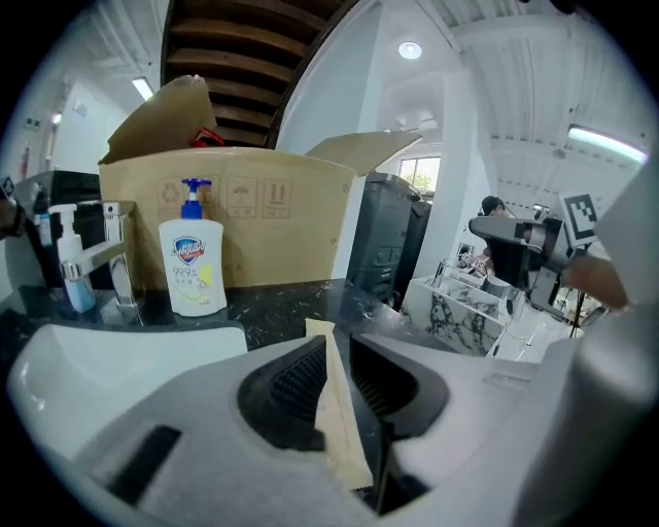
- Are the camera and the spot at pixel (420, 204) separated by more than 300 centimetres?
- No.
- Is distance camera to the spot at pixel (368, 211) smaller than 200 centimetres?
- Yes.
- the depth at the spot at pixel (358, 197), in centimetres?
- 65.6 centimetres.
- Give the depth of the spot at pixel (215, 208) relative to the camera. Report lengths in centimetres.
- 21.3 centimetres.
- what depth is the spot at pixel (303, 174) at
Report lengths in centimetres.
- 25.8 centimetres.
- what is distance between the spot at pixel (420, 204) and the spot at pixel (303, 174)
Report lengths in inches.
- 53.5 inches.
